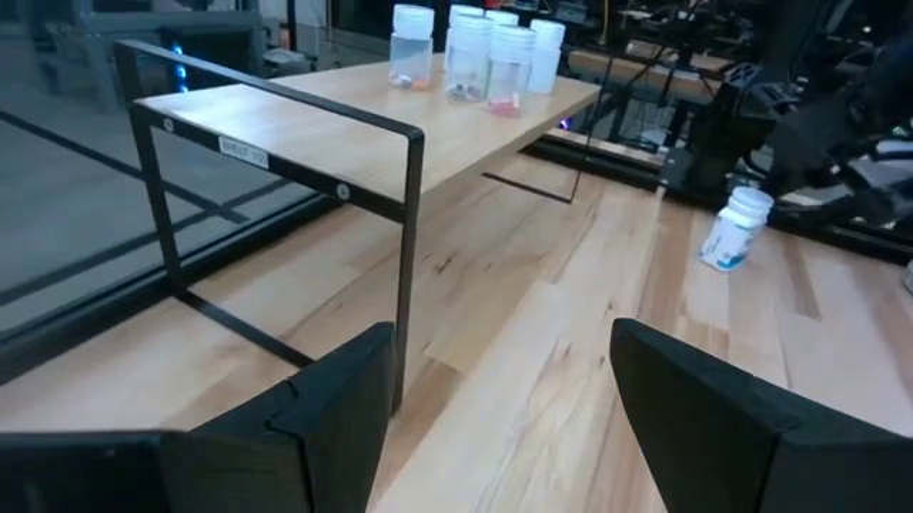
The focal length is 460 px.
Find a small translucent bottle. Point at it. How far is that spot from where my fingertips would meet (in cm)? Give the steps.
Where the fingertips would meet: at (503, 342), depth ~ 11.0 cm
Small translucent bottle: at (404, 43), depth ~ 37.6 cm
Ahead = object depth - fingertip depth = 37.6 - 11.0 = 26.6 cm
Right of the fingertips ~ -5.6 cm
Down from the fingertips ~ -19.8 cm
Distance = sqrt(ahead**2 + right**2 + down**2) = sqrt(26.6**2 + (-5.6)**2 + (-19.8)**2) = 33.6 cm
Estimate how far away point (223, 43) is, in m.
3.105
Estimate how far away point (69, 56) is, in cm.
268.5
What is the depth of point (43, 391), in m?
0.271
